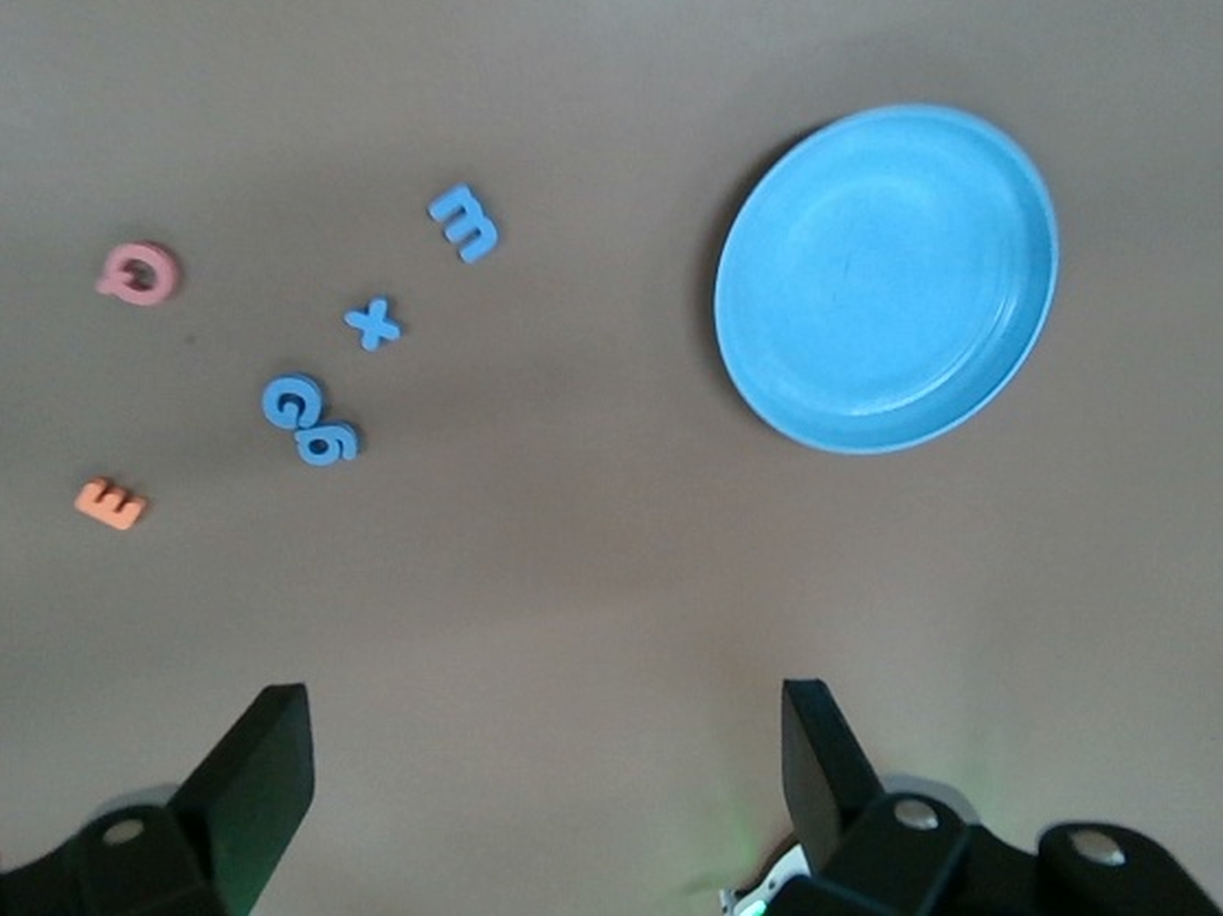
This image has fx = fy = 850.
- Determine the physical width of the blue plate near <888, 266>.
- 7.8 inches
- How far off is the small blue x-shaped letter near <369, 321> from whoever took this picture?
- 18.3 inches
